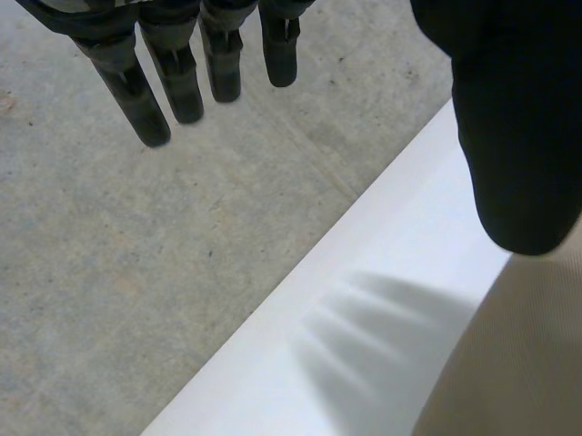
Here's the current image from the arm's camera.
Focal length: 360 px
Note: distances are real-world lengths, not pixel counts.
Q1. What is the Euclidean distance between point (108, 343) and point (303, 100)? Round it.
A1. 0.43 meters.

Q2. Farther one, point (108, 343) or point (346, 132)?
A2. Point (346, 132).

Q3. How far apart are point (304, 205) and point (195, 251) in real space, point to point? Round it.
A3. 0.17 meters.

Q4. Point (195, 251) and point (410, 85): how much farther off is the second one? Round it.
A4. 0.09 meters.

Q5. Point (107, 340) is how far from the camera? Round it.
A5. 0.46 meters.

